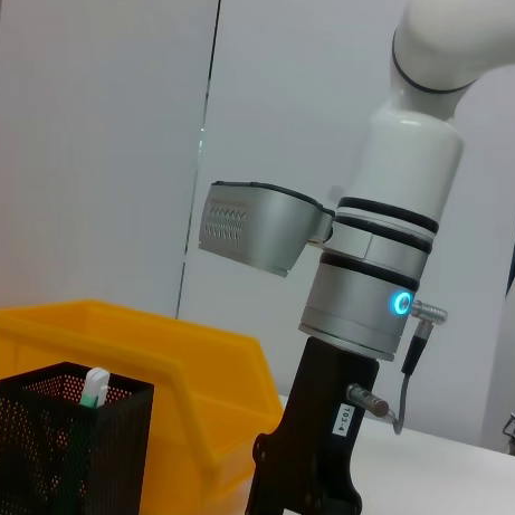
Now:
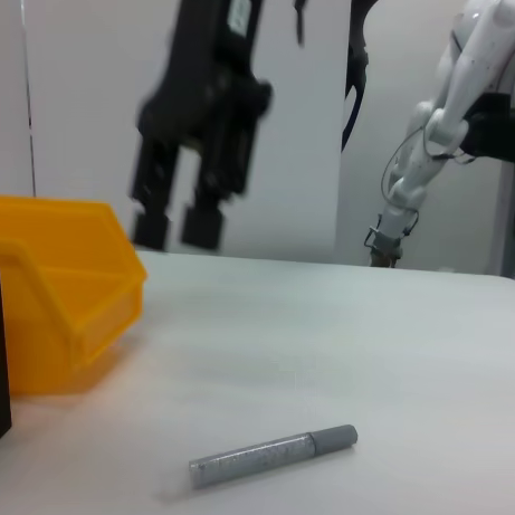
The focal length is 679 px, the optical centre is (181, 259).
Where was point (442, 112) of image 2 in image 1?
out of view
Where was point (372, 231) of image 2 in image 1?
[513, 419]
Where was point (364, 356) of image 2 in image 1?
out of view
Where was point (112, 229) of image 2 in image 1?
[258, 366]
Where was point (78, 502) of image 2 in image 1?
out of view
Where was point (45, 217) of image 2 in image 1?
[195, 342]
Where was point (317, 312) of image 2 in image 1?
[462, 496]
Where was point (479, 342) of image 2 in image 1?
out of view
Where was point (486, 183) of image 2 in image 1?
out of view
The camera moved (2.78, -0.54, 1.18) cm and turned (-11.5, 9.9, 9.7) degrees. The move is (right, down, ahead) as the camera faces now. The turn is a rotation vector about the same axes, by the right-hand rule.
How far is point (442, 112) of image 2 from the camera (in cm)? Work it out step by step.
Match in image 1: out of view, so can't triangulate
Estimated depth ≈ 188.1 cm
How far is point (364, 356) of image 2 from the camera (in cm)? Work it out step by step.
Match in image 1: out of view, so can't triangulate
Estimated depth ≈ 57.2 cm
